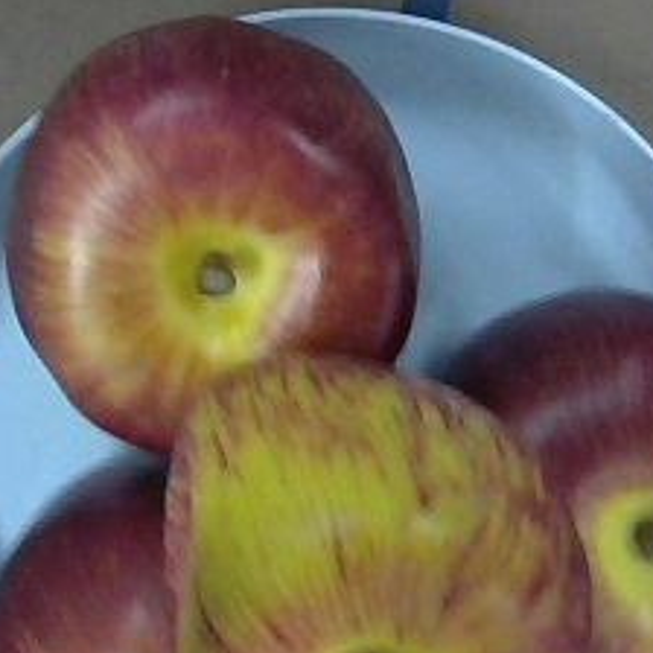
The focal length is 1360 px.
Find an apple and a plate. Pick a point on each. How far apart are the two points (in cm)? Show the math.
Apple: pixel (214, 214), depth ~ 22.2 cm
Plate: pixel (543, 193), depth ~ 28.7 cm
Difference in the image plane ~ 6.9 cm
Depth difference = 28.7 - 22.2 = 6.5 cm
Total distance = sqrt(difference in the image plane**2 + depth difference**2) = sqrt(6.9**2 + 6.5**2) = 9.5 cm
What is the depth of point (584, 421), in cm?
23.0
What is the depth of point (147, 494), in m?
0.255
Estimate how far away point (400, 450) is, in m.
0.179
